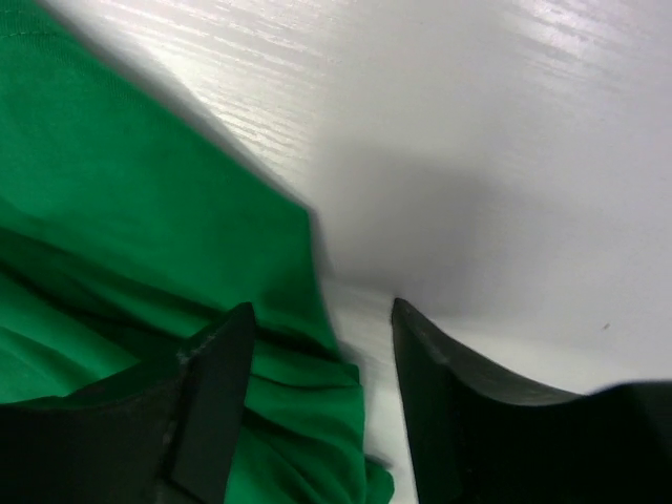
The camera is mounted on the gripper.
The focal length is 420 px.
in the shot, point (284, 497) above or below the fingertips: below
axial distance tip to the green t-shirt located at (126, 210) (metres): 0.020
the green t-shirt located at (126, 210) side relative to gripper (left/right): left
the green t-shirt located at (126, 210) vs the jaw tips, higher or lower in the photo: higher
